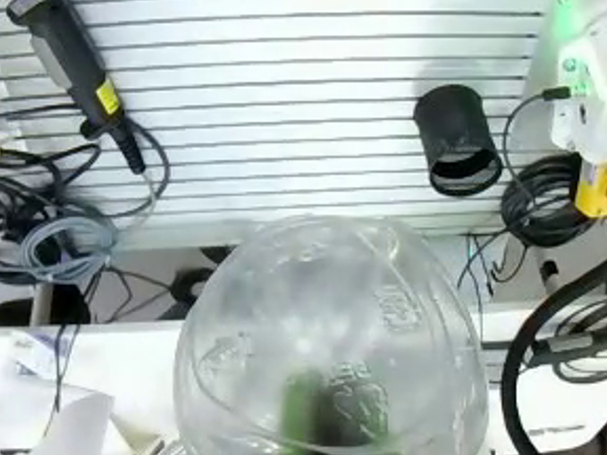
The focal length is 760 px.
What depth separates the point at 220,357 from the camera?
11.8cm

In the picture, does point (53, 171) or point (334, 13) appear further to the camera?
point (53, 171)

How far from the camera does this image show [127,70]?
30.98 inches

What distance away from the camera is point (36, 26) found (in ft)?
2.233

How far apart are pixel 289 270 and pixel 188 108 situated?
733mm

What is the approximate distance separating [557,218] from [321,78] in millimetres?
398

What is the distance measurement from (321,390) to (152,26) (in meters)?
0.688

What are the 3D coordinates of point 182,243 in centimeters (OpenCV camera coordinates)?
(-16.4, 2.1, 102.8)

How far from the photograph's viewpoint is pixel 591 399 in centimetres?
129.9

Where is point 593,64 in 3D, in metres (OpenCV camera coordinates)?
(0.303, -0.171, 0.750)

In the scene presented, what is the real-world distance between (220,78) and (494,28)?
0.975 ft

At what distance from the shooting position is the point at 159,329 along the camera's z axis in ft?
3.326

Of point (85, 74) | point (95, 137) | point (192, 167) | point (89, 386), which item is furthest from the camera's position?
point (89, 386)

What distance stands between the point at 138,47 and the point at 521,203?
0.532 m

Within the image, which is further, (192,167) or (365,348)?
(192,167)

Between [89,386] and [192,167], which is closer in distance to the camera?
[192,167]

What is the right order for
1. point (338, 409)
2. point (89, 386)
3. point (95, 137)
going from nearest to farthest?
point (338, 409)
point (95, 137)
point (89, 386)

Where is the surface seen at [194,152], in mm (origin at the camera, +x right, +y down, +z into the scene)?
(-127, -88, 891)

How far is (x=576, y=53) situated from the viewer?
771 mm

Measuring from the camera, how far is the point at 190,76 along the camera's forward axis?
2.621ft

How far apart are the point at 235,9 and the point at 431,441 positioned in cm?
67.8

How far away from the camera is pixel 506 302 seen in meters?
1.073

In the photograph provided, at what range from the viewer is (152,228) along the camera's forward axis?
3.286ft
